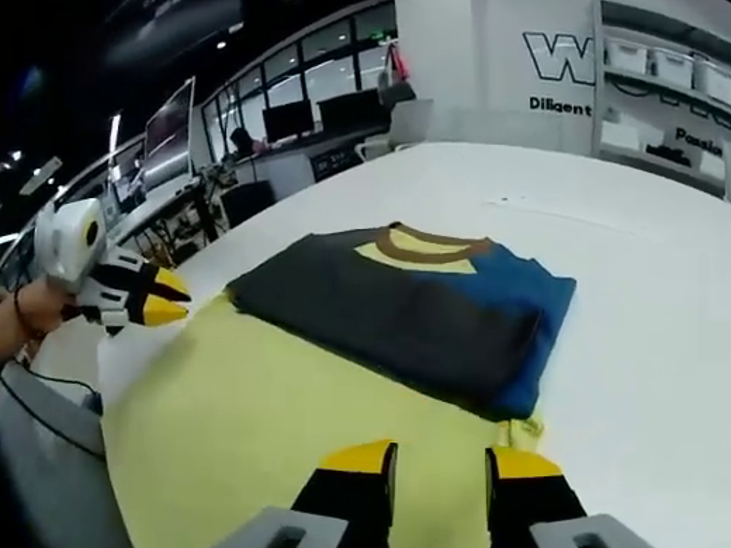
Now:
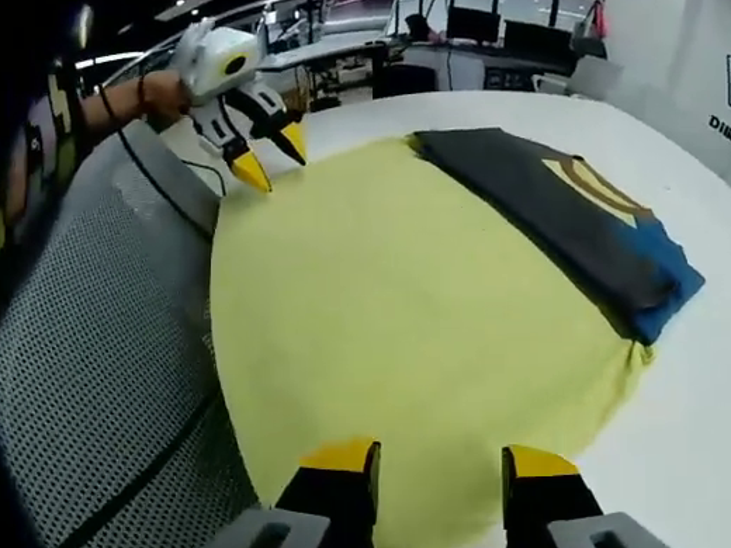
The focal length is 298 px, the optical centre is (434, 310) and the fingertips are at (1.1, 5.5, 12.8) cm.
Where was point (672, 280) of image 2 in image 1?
[533, 310]
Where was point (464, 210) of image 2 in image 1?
[289, 357]
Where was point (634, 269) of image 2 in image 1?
[481, 329]
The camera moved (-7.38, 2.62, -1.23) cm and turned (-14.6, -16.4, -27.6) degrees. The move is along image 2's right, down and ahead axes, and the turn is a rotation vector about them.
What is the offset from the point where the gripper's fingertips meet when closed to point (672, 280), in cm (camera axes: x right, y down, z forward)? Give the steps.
Same point in image 1: (533, 310)
Lens distortion: too large to triangulate
Depth ≈ 19.7 cm
Right of the camera ≈ 20.7 cm
Down from the camera ≈ -2.6 cm
From the fingertips = (right, down, depth) − fingertips = (20.7, -2.6, 19.7) − (1.1, 5.5, 12.8) = (19.6, -8.1, 6.9) cm
Between the fingers? no
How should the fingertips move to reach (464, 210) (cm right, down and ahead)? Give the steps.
Same point in image 1: (289, 357)
Lens distortion: too large to triangulate
Depth ≈ 24.4 cm
Right of the camera ≈ 2.5 cm
Down from the camera ≈ -8.6 cm
From the fingertips = (right, down, depth) − fingertips = (2.5, -8.6, 24.4) − (1.1, 5.5, 12.8) = (1.4, -14.1, 11.6) cm
Between the fingers? no
